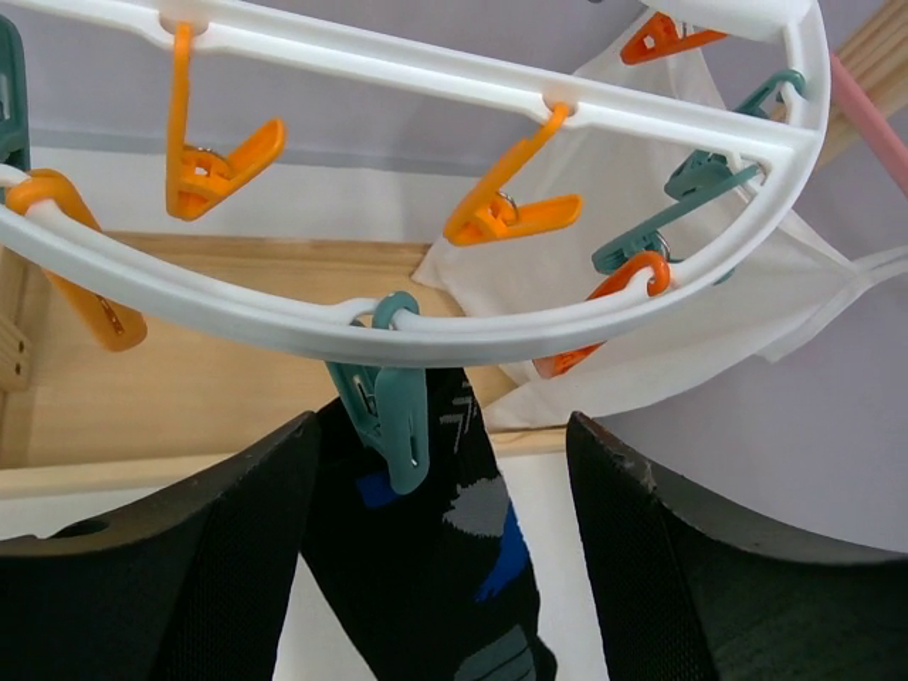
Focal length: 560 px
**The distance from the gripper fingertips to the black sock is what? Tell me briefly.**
The black sock is 3.3 inches away.

